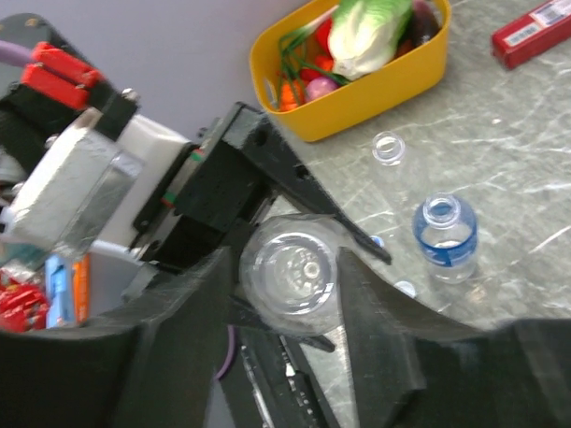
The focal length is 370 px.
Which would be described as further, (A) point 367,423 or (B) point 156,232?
(B) point 156,232

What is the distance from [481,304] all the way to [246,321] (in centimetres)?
38.2

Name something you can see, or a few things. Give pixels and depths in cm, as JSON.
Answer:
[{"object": "blue-labelled bottle", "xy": [445, 234], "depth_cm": 34.8}]

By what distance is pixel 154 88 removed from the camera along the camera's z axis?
26.17 inches

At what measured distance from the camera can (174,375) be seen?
3.22 inches

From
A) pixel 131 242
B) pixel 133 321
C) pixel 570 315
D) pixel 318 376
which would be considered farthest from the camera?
pixel 318 376

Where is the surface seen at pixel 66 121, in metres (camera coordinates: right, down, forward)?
(-0.109, -0.046, 0.184)

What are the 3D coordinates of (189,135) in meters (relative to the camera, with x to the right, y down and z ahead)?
(-0.203, -0.165, 0.779)

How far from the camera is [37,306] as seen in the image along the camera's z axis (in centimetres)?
72.6

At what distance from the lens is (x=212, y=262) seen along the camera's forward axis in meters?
0.123

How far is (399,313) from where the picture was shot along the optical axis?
80 mm

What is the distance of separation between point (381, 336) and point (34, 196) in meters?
0.112

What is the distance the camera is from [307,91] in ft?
1.947

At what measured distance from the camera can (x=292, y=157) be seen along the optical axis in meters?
0.191

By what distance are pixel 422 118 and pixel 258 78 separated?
0.288 metres

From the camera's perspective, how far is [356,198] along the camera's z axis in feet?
1.953

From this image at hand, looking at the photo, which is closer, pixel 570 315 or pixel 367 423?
pixel 367 423

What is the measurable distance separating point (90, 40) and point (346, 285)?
2.040 ft
